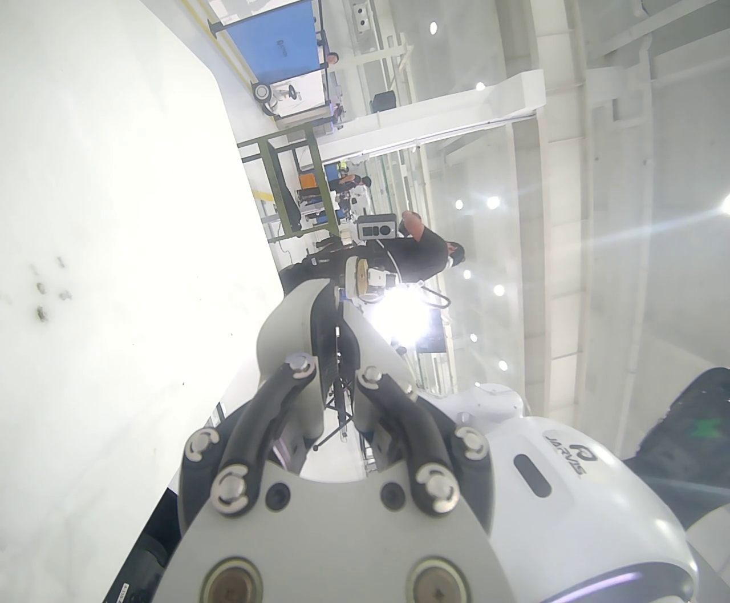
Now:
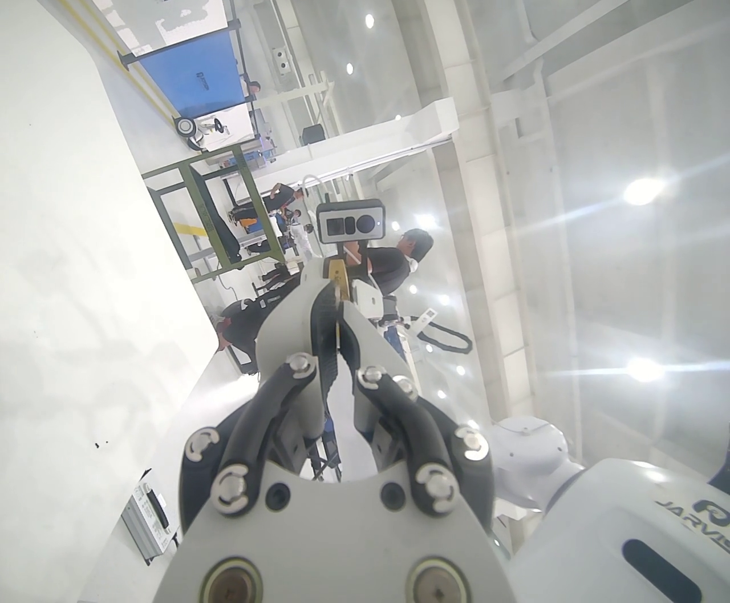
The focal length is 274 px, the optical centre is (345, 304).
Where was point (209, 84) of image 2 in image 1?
[287, 51]
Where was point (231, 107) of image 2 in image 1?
[306, 74]
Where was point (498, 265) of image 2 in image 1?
[565, 260]
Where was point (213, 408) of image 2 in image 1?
hidden
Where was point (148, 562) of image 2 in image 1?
hidden
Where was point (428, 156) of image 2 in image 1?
[506, 131]
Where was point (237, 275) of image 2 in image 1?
[295, 241]
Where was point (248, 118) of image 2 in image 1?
[321, 83]
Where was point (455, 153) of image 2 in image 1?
[537, 132]
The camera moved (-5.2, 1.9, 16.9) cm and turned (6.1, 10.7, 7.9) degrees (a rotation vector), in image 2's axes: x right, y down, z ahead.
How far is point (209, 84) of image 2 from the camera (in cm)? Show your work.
Same point in image 1: (287, 51)
Lens distortion: too large to triangulate
Depth by eye ≈ 313.9 cm
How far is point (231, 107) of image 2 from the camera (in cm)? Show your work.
Same point in image 1: (306, 74)
Lens distortion: too large to triangulate
Depth by eye ≈ 374.9 cm
